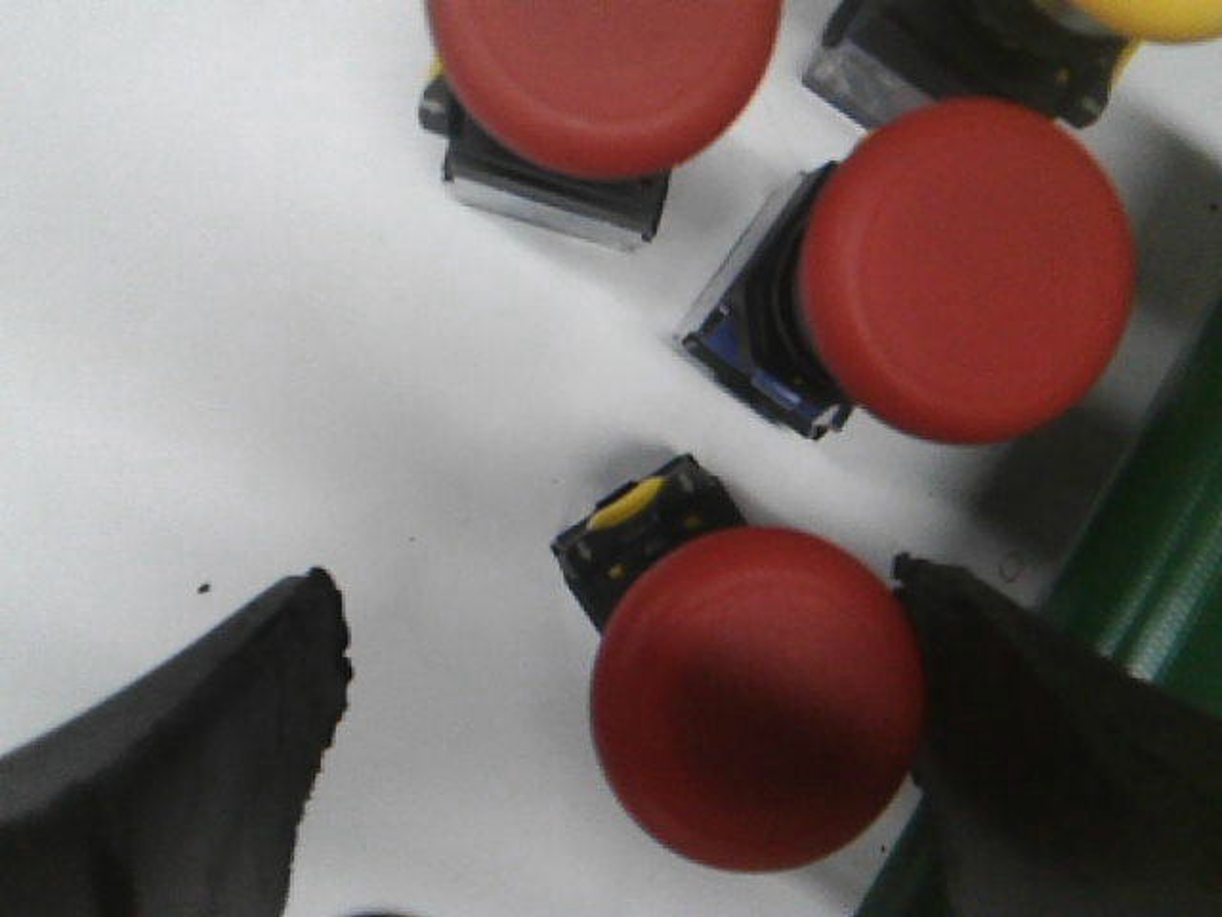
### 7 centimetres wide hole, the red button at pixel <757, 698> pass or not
yes

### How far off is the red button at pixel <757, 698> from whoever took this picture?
~4.2 inches

